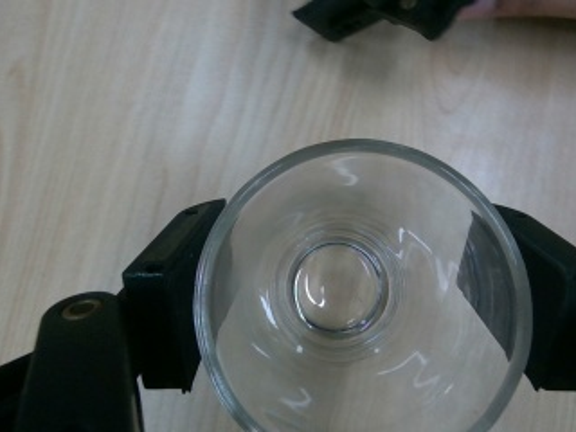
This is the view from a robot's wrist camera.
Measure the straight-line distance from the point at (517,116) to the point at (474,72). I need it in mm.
Around 30 millimeters.
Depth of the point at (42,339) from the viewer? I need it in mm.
Estimated at 63 millimeters.
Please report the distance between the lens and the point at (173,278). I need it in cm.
Maybe 7.4 centimeters.
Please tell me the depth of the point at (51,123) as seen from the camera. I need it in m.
The depth is 0.209 meters.
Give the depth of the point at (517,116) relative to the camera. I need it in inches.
It's 7.2 inches away.
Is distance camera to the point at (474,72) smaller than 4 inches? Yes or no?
No.
